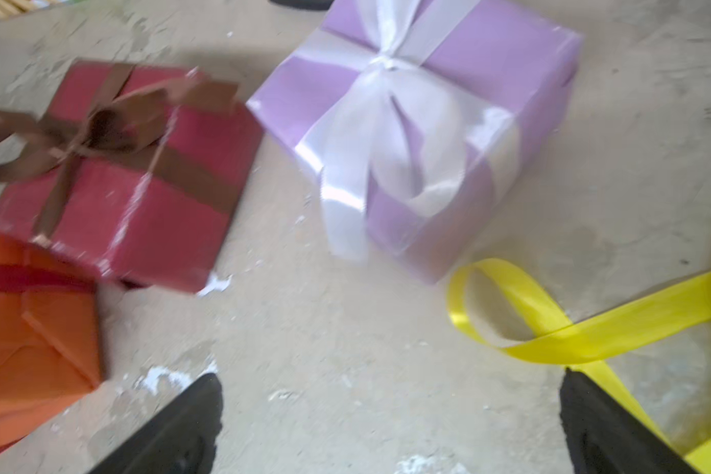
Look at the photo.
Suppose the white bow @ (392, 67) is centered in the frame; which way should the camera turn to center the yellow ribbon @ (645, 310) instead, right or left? right
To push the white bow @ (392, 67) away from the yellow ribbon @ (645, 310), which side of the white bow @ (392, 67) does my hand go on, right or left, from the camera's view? right
